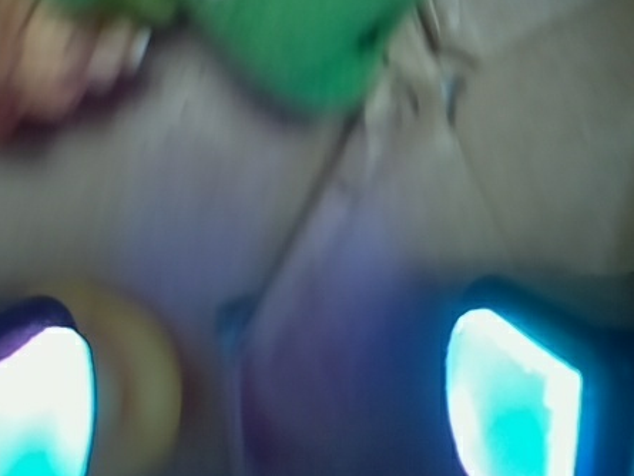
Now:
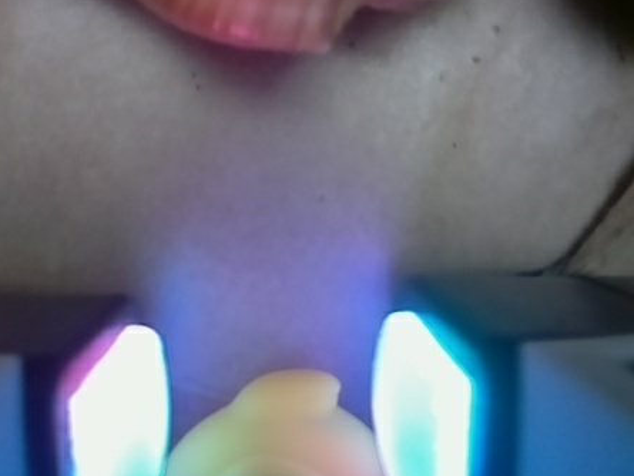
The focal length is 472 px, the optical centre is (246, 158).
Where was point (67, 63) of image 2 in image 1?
out of view
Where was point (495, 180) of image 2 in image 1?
[193, 224]
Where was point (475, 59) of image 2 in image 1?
[168, 132]
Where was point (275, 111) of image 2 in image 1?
[18, 180]
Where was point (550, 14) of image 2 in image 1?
[224, 95]
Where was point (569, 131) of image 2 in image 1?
[247, 184]
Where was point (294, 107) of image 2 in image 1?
[32, 176]
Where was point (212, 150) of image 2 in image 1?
out of view
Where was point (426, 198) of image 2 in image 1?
[141, 241]
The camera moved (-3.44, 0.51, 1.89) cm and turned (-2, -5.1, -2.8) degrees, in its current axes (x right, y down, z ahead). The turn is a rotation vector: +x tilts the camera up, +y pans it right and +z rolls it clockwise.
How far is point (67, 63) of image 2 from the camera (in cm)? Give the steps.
Same point in image 1: out of view, so can't triangulate
Estimated depth ≈ 6.1 cm
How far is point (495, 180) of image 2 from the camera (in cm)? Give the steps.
Same point in image 1: (193, 224)
Lens distortion: small
With the camera's turn undone = (193, 224) rotated by (2, 5.1, 2.8) degrees = (233, 205)
Shift in x = 233 − 495 = -262 px
Pixels from centre = 233 − 246 = -13 px
Depth = (focal length × move right − pixels from centre × move ahead) / shift = (472 × (-3.44) − (-13) × 1.89) / (-262) = (-1623.68 − (-24.57)) / (-262) = -1599.11 / (-262) = 6.1 cm
